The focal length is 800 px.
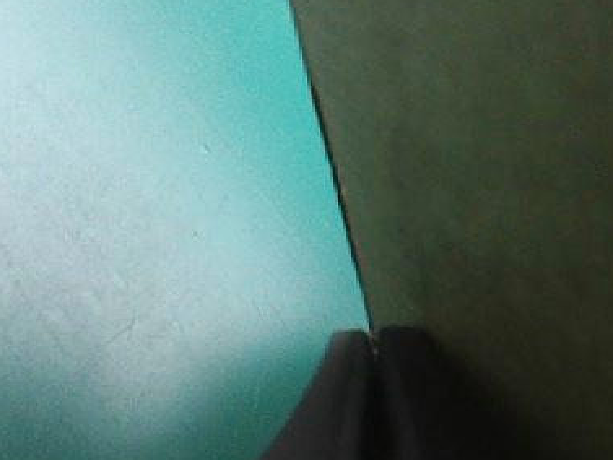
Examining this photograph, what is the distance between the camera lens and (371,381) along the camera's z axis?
0.107m

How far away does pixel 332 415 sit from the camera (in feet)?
0.301

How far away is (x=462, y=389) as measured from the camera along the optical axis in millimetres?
106

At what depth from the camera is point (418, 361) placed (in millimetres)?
103

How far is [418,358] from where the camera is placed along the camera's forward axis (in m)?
0.104
